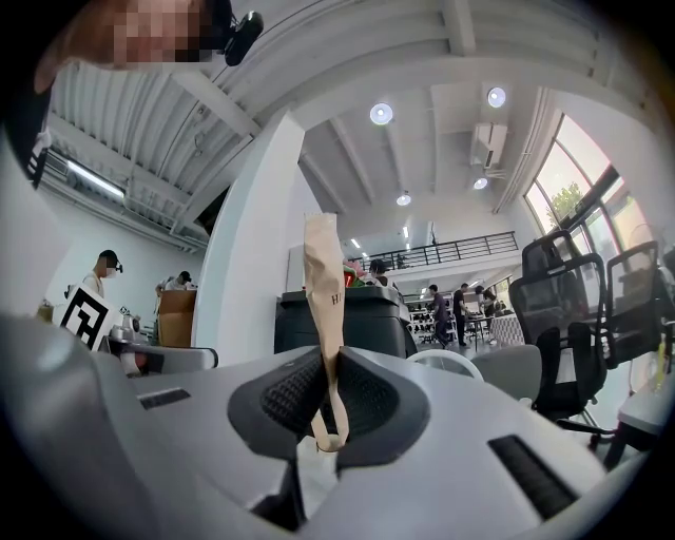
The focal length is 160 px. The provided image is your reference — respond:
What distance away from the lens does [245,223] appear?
552mm

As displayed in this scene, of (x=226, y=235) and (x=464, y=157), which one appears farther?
(x=464, y=157)

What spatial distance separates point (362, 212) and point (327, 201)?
1.536 meters

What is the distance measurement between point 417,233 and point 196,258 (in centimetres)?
707.9

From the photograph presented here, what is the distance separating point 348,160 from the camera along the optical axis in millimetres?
4659

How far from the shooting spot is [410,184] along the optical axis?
5.110 m

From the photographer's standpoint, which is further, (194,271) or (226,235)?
(194,271)

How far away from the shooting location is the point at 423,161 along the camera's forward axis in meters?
4.226

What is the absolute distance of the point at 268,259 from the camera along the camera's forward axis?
2.108 feet

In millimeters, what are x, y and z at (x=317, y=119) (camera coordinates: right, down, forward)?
(-153, -1192, 1004)

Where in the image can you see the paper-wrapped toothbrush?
(323, 284)

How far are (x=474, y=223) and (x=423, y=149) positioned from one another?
10.232 feet

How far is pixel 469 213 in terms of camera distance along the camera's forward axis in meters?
4.636

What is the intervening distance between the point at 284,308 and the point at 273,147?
87.6 cm

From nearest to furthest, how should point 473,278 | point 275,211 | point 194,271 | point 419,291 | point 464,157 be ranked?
point 275,211, point 194,271, point 464,157, point 473,278, point 419,291

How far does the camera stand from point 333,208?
6.626 meters

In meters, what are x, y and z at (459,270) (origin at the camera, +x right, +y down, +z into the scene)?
(4.141, 0.098, 4.626)

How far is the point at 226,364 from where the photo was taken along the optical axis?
1.294 feet
